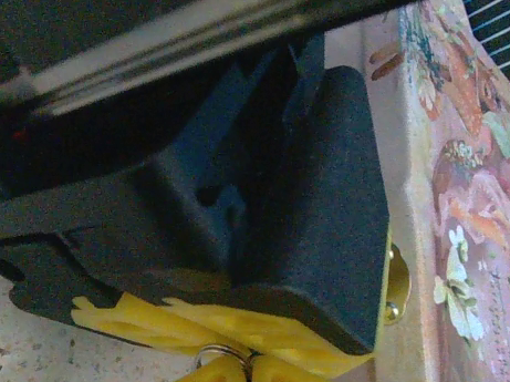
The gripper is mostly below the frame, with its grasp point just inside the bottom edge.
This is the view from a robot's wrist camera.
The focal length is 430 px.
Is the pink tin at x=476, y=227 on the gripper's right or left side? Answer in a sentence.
For the pink tin at x=476, y=227, it's right.
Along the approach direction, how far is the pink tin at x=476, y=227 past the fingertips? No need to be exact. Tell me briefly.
Still 7 cm.
